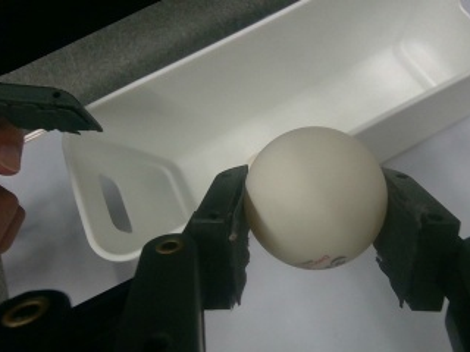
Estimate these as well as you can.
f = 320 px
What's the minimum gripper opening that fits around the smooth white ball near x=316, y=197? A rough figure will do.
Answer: Probably around 4 cm.
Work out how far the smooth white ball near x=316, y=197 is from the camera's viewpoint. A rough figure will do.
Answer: Close to 8 cm.
